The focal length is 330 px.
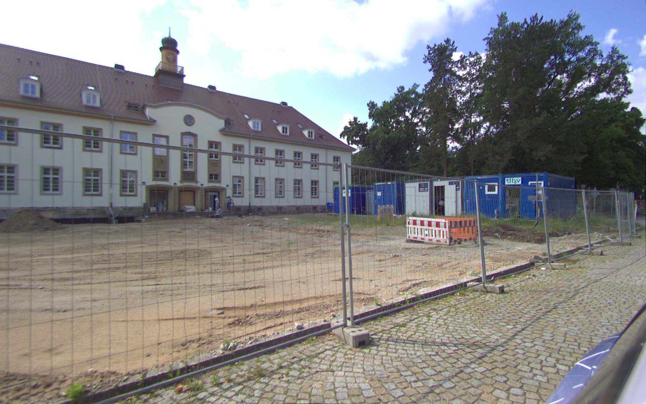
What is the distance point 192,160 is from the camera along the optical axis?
122 feet

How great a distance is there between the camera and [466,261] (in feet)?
33.3

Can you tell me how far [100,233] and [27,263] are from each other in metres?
10.8

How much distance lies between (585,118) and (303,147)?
31.4 meters

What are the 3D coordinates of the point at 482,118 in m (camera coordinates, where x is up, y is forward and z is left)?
(9.38, 40.83, -20.10)

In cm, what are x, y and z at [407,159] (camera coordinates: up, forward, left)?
(695, 6308, -1671)

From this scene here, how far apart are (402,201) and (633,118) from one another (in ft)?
152

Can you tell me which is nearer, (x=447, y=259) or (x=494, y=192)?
(x=447, y=259)

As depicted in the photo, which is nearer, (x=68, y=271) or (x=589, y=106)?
(x=68, y=271)

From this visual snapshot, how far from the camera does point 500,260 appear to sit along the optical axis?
10010 millimetres

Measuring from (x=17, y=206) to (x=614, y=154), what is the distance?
7003 centimetres

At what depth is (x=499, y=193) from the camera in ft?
68.9

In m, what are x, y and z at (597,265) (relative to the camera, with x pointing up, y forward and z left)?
(-1.62, 8.33, -6.96)

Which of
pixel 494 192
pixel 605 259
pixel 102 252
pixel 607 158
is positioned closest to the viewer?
pixel 605 259

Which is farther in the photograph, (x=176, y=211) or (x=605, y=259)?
(x=176, y=211)

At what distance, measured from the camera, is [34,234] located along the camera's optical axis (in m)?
19.9

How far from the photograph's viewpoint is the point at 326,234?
2070 cm

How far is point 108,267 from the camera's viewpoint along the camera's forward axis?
33.4 ft

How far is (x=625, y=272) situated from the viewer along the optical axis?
7359 millimetres

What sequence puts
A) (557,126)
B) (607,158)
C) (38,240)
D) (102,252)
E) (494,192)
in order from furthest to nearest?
(607,158) → (557,126) → (494,192) → (38,240) → (102,252)

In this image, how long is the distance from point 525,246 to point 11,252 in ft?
67.1

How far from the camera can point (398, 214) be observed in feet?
73.9

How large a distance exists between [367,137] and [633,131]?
4108 cm
